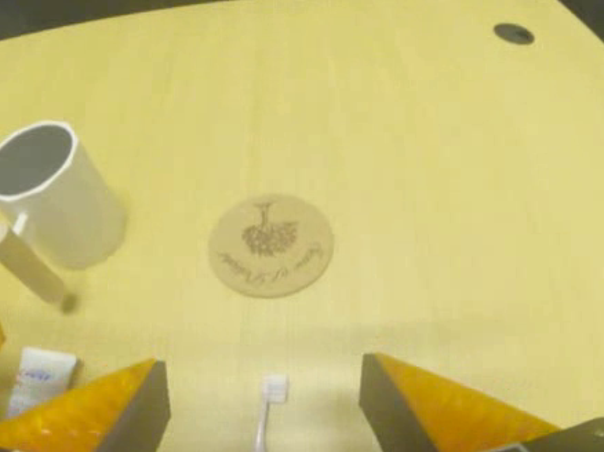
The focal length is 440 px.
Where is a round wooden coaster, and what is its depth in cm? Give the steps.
Position in the image: (270, 244)
Endpoints: (208, 245), (333, 245)
Apparent span = 333 − 208 = 125 px
Physical span ≈ 9.7 cm
Distance = focal length × physical span ÷ apparent span = 440 × 9.7 ÷ 125 = 34.1 cm
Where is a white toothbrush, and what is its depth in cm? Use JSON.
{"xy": [277, 379], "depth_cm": 26.4}
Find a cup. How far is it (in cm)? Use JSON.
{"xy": [44, 186], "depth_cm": 27.3}
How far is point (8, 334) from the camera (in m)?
0.300
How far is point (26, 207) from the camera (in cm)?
27.4
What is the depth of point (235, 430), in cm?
24.1
